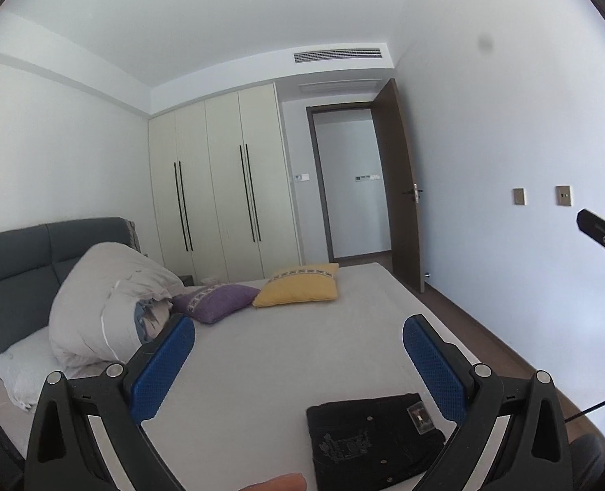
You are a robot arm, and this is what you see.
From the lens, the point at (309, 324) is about 1.20m away.
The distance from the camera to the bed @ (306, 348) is 0.98m.
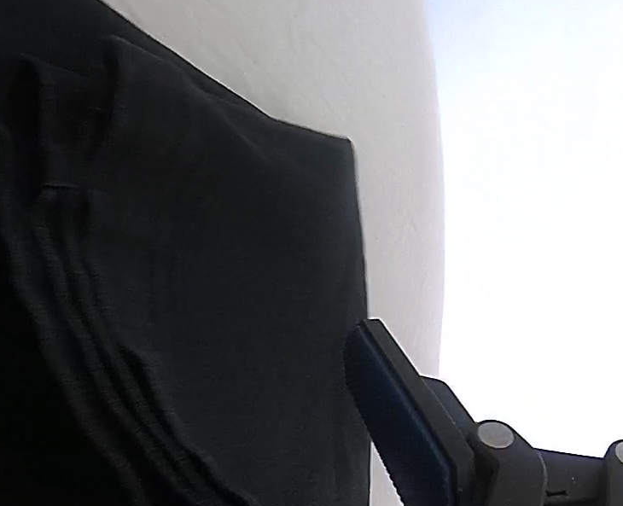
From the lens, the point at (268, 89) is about 0.29m away.
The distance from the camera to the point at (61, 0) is 0.15m.
